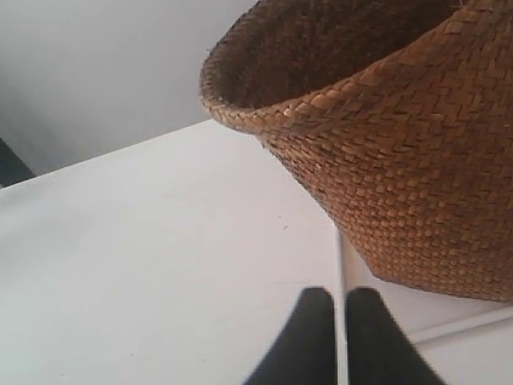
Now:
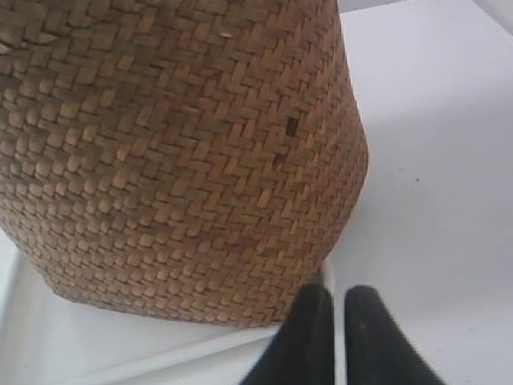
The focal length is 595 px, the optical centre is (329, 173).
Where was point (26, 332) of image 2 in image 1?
hidden
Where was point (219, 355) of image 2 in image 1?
[500, 322]
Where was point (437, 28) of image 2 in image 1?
out of view
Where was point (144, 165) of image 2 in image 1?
[455, 209]
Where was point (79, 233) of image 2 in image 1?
[409, 247]
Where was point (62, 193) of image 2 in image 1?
[402, 225]
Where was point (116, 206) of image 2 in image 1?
[436, 232]
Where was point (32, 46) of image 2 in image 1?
[396, 153]
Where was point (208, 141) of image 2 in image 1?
[496, 190]
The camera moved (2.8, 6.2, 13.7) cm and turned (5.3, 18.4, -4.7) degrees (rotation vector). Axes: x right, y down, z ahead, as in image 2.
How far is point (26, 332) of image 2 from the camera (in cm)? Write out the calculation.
Match in image 1: hidden, so can't triangulate
Depth by eye ≈ 34.5 cm
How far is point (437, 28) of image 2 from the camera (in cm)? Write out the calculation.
Match in image 1: out of view, so can't triangulate
Depth by eye ≈ 63.7 cm
